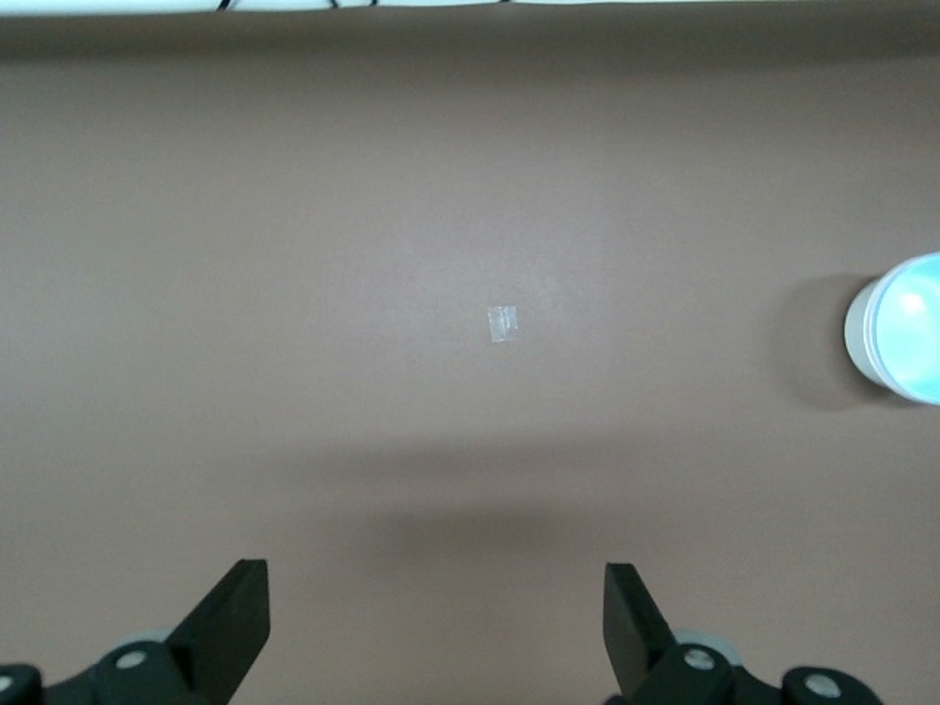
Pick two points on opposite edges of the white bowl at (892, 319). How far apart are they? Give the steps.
True size ≈ 9.7 cm
Opposite edges: (892, 269), (892, 389)
Size in pixels = 389 - 269 = 120 px
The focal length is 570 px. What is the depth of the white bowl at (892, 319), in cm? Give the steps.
Depth = focal length * true size / size in pixels = 570 * 9.7 / 120 = 46.1 cm
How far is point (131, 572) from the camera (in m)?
0.512
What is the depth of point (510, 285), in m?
0.504
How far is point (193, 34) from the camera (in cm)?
50.3
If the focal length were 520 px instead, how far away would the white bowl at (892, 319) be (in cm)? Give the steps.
Depth = focal length * true size / size in pixels = 520 * 9.7 / 120 = 42.0 cm
